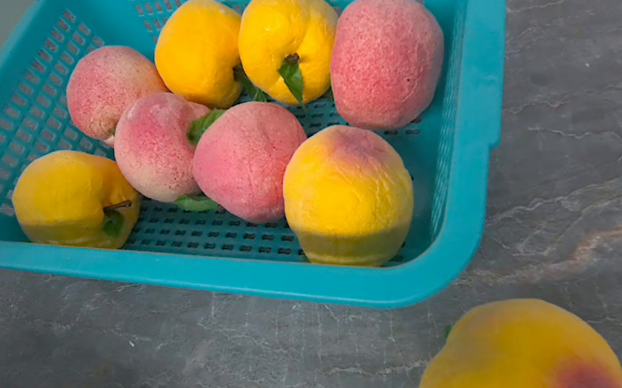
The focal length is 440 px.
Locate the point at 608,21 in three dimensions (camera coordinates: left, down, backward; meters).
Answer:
(-0.204, -0.109, -0.297)

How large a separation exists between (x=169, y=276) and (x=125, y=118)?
0.518 ft

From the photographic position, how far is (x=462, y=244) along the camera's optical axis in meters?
0.145

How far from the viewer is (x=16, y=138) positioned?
0.343 m

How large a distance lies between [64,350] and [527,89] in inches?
14.71

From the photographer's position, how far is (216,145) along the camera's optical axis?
266mm

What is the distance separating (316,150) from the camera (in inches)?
9.12

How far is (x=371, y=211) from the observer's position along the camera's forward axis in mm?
212

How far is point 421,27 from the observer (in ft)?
0.866

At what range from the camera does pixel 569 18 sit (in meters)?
0.309

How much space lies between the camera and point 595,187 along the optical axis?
0.798 ft

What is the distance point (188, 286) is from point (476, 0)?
17.3 centimetres

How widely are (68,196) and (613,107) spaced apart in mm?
353

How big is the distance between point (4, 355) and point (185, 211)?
6.92 inches

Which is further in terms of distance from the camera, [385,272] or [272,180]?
[272,180]

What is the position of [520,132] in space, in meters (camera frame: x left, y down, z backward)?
(-0.136, -0.036, -0.278)

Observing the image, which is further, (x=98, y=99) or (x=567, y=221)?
(x=98, y=99)

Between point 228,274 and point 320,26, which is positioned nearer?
point 228,274

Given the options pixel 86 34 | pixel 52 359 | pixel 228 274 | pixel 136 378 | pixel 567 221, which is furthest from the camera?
pixel 86 34

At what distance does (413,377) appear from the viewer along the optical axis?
22.8cm

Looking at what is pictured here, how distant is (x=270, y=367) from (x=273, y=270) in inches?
4.62

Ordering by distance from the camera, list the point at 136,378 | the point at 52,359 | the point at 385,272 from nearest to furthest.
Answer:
the point at 385,272 < the point at 136,378 < the point at 52,359

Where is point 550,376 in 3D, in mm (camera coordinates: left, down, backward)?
(-84, 60, -145)
